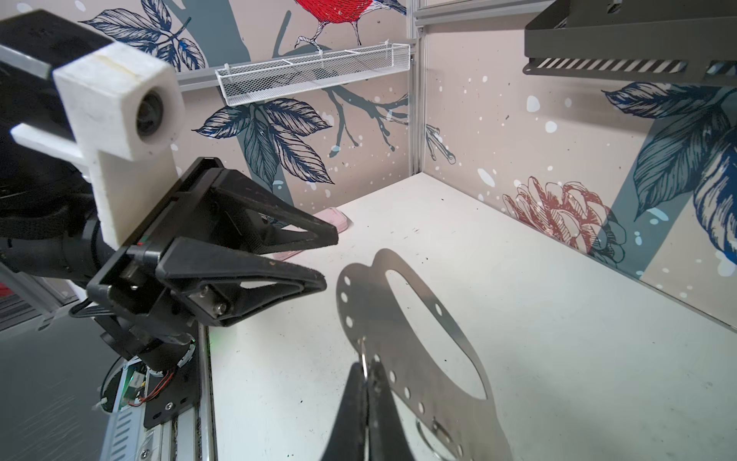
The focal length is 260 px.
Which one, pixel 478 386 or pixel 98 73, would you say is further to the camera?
pixel 478 386

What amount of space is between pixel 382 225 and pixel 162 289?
1.847 feet

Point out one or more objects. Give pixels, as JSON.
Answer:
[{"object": "flat grey oval metal keyring", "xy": [367, 303]}]

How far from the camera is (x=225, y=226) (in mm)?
180

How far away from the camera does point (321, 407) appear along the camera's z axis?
36.8cm

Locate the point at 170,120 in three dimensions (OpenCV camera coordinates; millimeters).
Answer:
(-92, -46, 120)

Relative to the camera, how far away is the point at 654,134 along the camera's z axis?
424 millimetres

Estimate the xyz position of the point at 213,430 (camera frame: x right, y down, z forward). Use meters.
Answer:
(-0.219, 0.271, 0.367)

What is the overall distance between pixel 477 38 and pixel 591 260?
1.727 feet

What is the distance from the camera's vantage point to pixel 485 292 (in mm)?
487

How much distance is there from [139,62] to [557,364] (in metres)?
0.521

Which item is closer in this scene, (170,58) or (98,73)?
(98,73)

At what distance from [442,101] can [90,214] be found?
2.629 feet

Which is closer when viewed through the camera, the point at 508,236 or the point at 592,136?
the point at 592,136

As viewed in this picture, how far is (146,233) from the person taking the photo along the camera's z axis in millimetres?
142

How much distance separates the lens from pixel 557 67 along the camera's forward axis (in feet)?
1.268

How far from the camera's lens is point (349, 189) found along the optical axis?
2.832 feet

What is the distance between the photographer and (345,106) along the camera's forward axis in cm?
74.3
